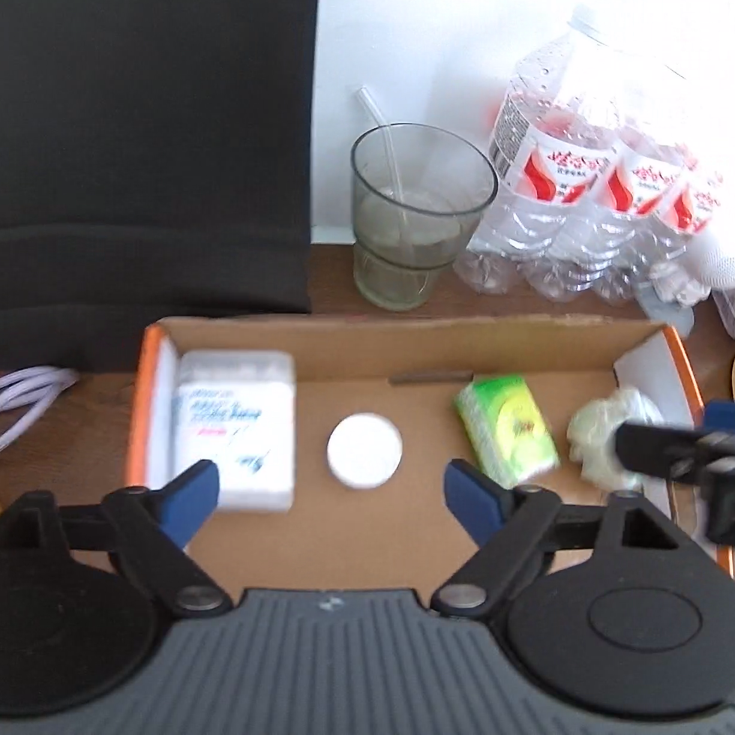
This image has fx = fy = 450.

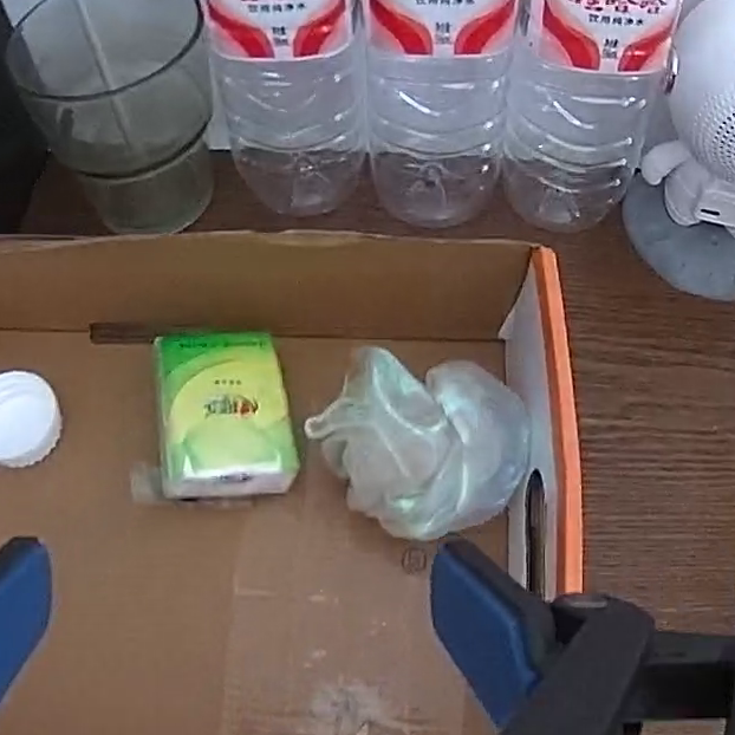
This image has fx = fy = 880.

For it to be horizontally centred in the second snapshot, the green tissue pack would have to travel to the right.
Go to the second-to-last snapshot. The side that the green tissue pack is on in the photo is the right.
